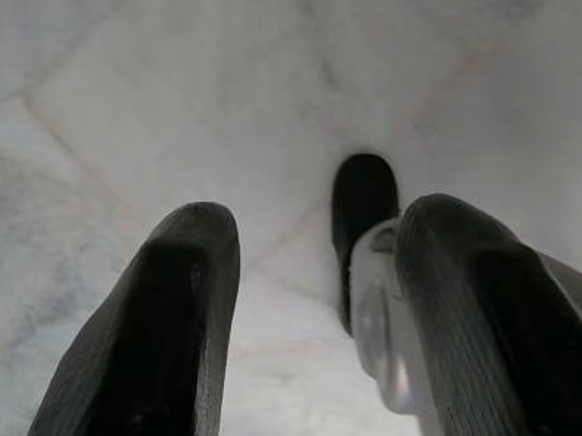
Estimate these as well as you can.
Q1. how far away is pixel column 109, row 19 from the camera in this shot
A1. By my estimate, pixel column 109, row 19 is 65.3 centimetres from the camera.

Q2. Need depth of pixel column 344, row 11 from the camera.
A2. In camera coordinates, pixel column 344, row 11 has a depth of 63.9 centimetres.

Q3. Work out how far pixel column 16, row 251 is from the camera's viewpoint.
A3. In this image, the depth of pixel column 16, row 251 is roughly 68.5 centimetres.

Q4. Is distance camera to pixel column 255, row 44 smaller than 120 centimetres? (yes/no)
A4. yes

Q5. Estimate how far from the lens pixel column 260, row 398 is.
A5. The camera is separated from pixel column 260, row 398 by 68.4 centimetres.

